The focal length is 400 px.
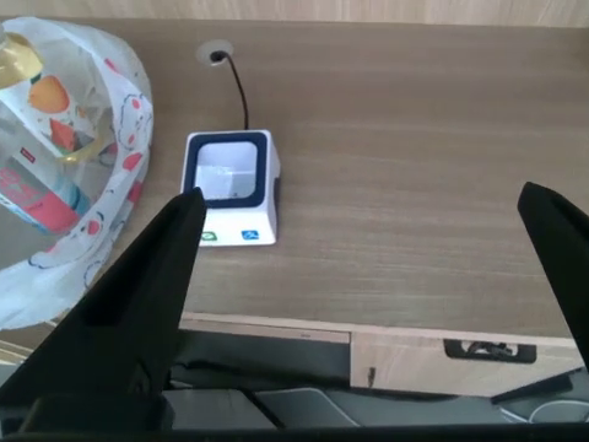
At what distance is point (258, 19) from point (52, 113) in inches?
13.30

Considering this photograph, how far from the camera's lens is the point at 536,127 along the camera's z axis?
19.21 inches

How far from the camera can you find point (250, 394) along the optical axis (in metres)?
1.037

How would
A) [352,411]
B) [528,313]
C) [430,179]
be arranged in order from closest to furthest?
[528,313] < [430,179] < [352,411]

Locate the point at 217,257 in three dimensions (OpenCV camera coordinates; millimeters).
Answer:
(-81, 39, 442)

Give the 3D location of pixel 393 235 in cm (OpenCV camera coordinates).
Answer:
(10.8, 1.6, 43.3)

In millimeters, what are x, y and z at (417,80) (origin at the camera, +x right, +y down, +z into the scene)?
(171, -194, 545)

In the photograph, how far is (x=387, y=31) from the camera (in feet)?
1.976

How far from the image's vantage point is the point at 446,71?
54.8 cm

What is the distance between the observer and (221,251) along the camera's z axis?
0.445m

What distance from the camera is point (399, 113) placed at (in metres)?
0.519

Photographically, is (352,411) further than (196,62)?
Yes

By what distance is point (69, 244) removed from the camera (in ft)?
1.323

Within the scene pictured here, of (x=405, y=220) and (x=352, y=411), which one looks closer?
(x=405, y=220)

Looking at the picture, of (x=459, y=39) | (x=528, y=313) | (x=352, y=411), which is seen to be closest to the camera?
(x=528, y=313)

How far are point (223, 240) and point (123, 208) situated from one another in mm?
126

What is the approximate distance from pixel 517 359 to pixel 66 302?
0.482 m

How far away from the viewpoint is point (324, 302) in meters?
0.404

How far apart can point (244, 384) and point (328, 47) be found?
0.837m

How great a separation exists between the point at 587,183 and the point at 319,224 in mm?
317

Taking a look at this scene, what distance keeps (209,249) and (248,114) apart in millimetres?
201

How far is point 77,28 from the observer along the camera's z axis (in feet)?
1.561

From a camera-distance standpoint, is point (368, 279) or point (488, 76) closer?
point (368, 279)
